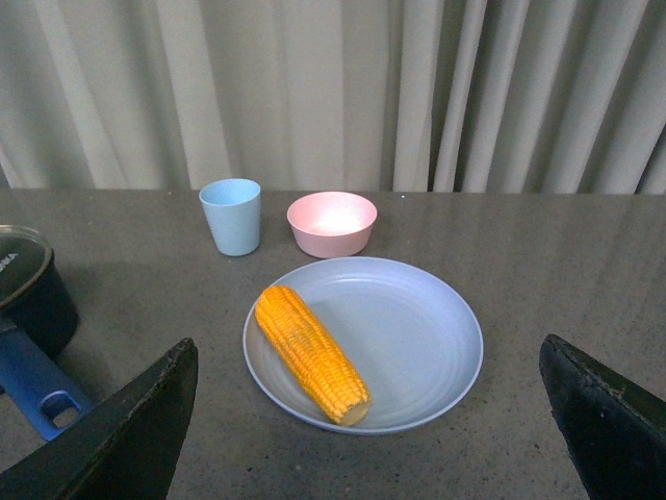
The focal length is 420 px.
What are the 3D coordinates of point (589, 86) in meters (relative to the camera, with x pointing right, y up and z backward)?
(0.383, 0.251, -0.613)

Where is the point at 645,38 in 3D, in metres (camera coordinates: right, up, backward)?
(0.440, 0.305, -0.580)

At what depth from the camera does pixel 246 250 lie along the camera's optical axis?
0.549 m

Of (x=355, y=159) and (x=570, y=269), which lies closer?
(x=570, y=269)

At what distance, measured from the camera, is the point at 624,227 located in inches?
24.17

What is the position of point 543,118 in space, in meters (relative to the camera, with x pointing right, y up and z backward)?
(0.329, 0.214, -0.643)

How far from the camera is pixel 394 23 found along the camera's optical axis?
586mm

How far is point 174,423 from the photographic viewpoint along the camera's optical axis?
0.086 metres

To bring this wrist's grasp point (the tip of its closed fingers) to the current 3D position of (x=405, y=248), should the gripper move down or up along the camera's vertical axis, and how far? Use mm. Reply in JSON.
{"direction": "up", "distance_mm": 31}

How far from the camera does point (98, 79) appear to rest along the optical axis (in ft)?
2.020

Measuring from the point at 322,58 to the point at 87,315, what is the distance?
445 mm

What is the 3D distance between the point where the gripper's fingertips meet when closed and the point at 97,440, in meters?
0.058

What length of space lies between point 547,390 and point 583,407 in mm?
13

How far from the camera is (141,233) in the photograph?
23.65 inches

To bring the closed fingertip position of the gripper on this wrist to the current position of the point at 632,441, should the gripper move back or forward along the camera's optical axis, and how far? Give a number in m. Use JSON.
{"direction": "back", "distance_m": 0.028}

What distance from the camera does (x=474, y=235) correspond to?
1.945 feet

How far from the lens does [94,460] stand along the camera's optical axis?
6.3 cm

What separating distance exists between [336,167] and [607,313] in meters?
0.427

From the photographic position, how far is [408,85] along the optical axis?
23.92 inches

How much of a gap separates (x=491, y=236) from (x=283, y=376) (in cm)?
37.4

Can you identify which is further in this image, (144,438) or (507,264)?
(507,264)

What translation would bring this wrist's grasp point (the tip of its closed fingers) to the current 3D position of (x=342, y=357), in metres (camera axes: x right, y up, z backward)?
(0.000, -0.063, -0.243)

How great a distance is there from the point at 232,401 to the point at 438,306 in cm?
22.7

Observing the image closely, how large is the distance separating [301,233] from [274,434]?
25.9cm

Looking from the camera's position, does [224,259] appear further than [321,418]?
Yes

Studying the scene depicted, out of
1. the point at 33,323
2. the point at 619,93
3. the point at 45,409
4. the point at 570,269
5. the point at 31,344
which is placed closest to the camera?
the point at 45,409

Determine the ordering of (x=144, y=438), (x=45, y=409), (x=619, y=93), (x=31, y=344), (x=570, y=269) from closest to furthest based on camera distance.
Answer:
(x=144, y=438) → (x=45, y=409) → (x=31, y=344) → (x=570, y=269) → (x=619, y=93)
